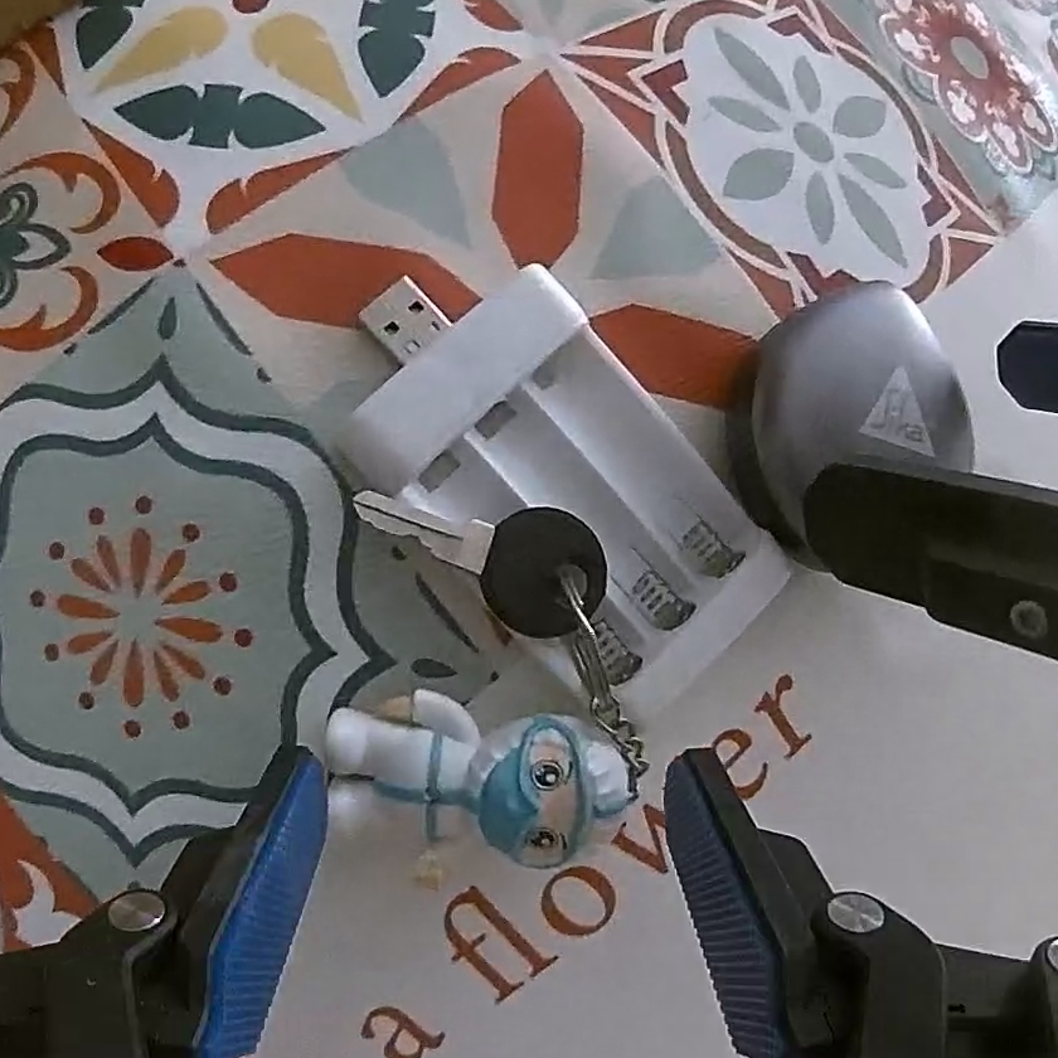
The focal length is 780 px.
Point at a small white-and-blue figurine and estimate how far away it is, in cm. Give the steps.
Location: (542, 785)
Endpoints: (325, 749), (628, 807)
Span in pixels = sqrt((628 - 325)^2 + (807 - 749)^2) = 309 px
True span ≈ 5.1 cm
Distance from the camera = focal length * true span / span in pixels = 780 * 5.1 / 309 = 12.9 cm
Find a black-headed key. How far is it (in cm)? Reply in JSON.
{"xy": [520, 558], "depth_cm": 13.1}
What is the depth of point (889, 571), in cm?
9.2
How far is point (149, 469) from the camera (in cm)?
13.0
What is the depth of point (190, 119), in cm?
13.0
